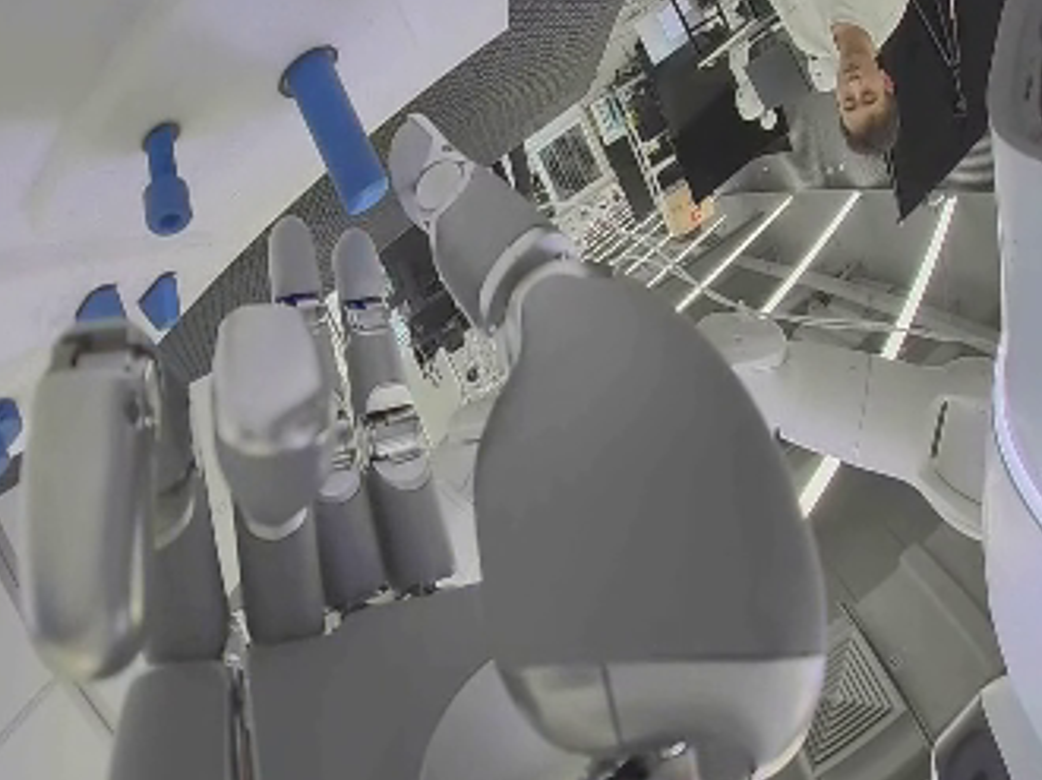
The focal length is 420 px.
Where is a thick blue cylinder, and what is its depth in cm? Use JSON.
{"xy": [314, 80], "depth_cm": 12.1}
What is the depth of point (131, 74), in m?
0.076
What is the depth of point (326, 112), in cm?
12.1
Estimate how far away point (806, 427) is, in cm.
33.7
